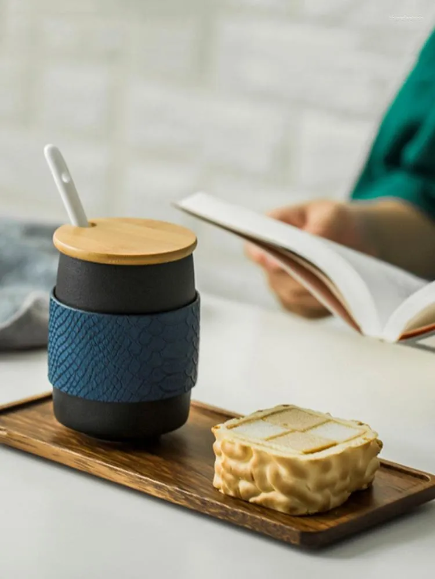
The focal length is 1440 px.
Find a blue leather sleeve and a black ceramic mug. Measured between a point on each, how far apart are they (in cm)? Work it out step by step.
Blue leather sleeve: at (123, 353), depth ~ 80.7 cm
Black ceramic mug: at (123, 328), depth ~ 80.2 cm
Gap in the image plane ~ 1.4 cm
Depth gap = 80.7 - 80.2 = 0.5 cm
Straight-line distance = sqrt(gap in the image plane**2 + depth gap**2) = sqrt(1.4**2 + 0.5**2) = 1.5 cm
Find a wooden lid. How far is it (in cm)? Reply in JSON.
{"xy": [126, 241], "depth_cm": 81.9}
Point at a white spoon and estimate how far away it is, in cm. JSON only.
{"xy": [65, 186], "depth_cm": 84.6}
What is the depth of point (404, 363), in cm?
109.7
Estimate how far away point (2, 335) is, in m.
1.042
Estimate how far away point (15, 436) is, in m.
0.830
